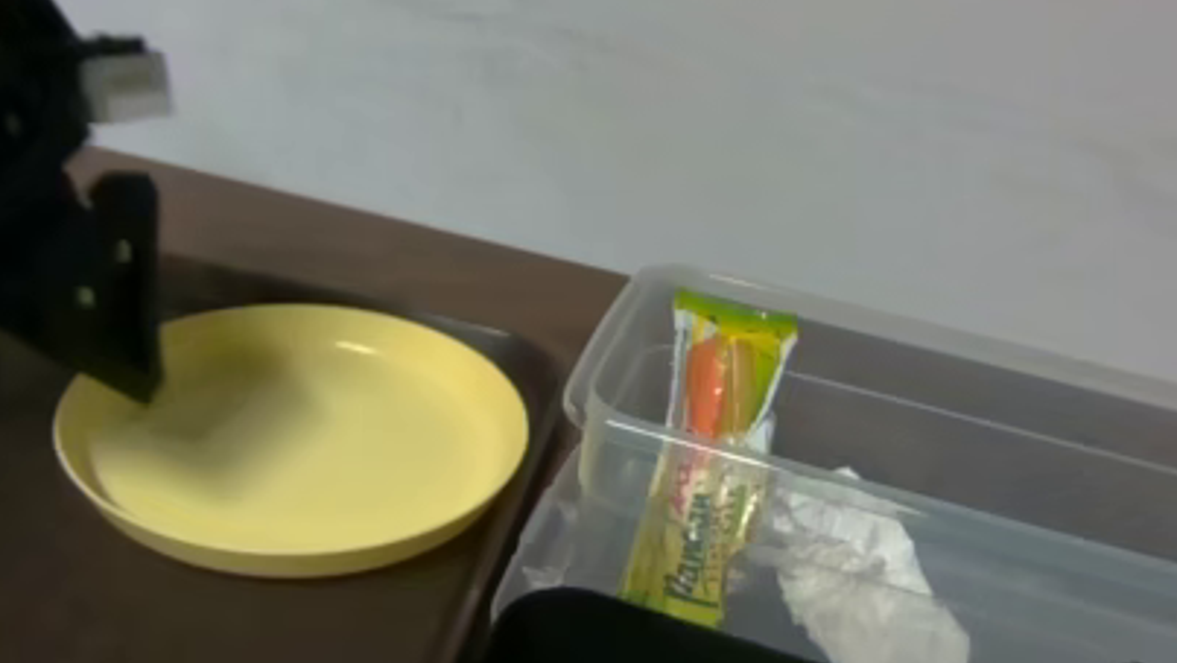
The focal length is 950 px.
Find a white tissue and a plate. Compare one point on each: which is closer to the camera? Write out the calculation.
White tissue: pixel (871, 617), depth ≈ 32.8 cm
Plate: pixel (319, 448), depth ≈ 39.9 cm
Comparison: 32.8 < 39.9
Closer to the camera: white tissue
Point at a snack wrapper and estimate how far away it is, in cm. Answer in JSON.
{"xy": [737, 340], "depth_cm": 35.0}
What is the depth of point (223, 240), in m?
0.566
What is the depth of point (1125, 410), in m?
0.380
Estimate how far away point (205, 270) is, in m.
0.512
